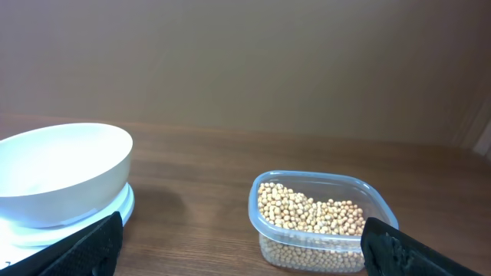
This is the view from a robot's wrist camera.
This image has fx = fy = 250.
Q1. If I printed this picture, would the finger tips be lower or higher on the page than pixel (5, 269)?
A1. higher

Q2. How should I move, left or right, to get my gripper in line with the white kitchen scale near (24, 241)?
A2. left

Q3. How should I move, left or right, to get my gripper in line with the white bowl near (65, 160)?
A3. left

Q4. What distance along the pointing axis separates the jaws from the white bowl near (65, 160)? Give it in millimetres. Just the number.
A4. 242

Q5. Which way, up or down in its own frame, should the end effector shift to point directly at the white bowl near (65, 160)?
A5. down

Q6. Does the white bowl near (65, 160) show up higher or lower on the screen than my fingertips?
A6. higher

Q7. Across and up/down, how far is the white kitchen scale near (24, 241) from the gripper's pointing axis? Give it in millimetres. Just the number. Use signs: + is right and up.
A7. (-231, -137)

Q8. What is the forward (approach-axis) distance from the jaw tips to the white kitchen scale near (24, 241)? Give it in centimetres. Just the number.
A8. 11.8

